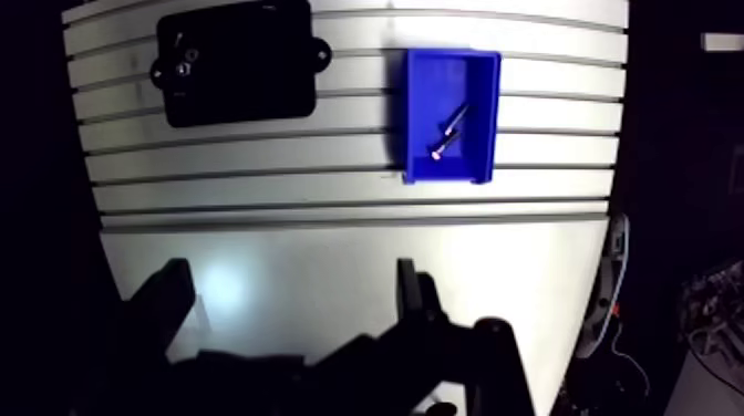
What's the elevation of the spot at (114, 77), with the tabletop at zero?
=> ~0.000 m.
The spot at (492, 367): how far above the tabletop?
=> ~0.452 m.
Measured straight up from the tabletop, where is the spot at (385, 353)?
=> ~0.451 m.
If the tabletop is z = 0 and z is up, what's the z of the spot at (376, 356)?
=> ~0.452 m.
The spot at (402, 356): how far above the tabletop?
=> ~0.450 m.
